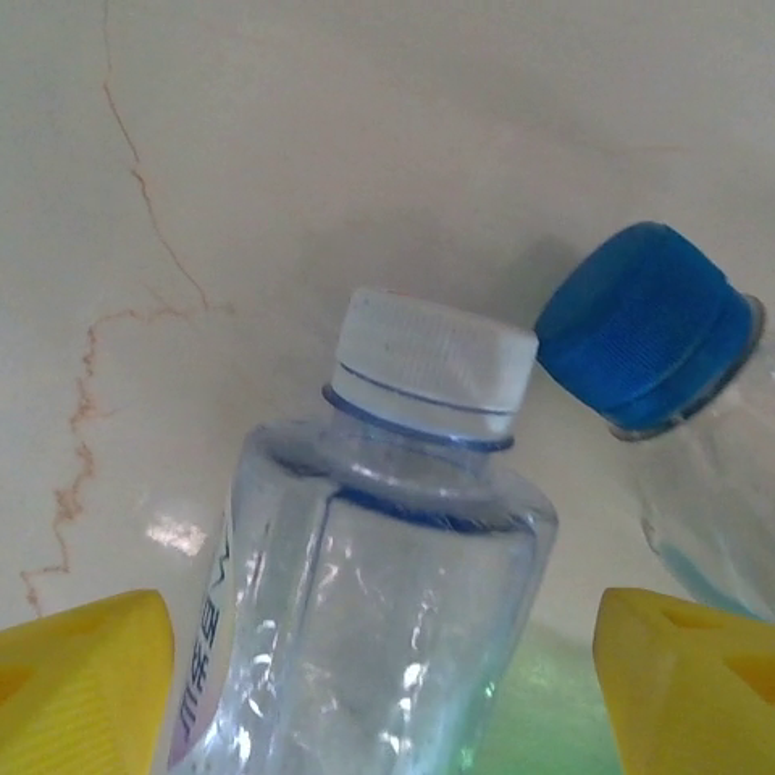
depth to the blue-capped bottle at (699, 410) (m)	0.094
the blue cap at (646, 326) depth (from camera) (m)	0.092
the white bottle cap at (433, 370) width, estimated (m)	0.018
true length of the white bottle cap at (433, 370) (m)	0.030
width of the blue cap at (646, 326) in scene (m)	0.027
